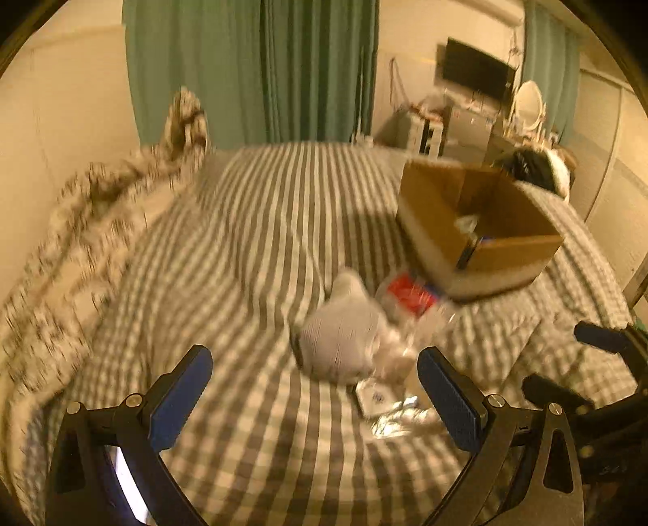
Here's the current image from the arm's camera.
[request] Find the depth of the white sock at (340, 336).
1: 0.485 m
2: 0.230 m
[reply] 2
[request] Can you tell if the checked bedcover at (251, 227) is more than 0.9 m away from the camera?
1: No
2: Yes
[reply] 1
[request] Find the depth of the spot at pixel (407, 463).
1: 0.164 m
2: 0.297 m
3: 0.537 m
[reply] 1
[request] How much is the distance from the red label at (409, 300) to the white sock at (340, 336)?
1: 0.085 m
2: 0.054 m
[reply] 1
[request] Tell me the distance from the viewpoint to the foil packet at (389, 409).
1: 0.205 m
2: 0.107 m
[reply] 1
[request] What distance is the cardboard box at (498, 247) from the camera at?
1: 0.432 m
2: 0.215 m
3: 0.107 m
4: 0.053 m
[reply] 2
